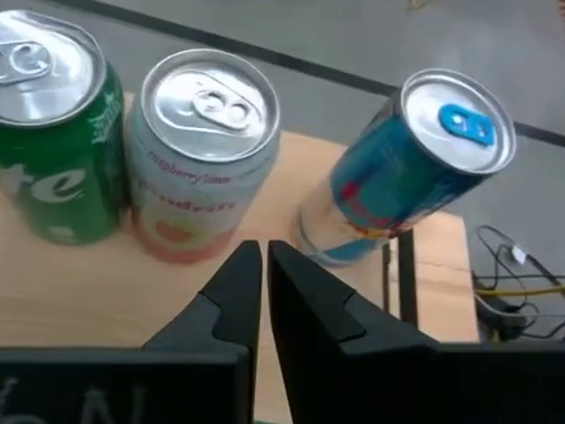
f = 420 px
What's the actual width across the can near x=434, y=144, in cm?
4.8 centimetres
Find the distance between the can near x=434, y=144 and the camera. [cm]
16.2 centimetres
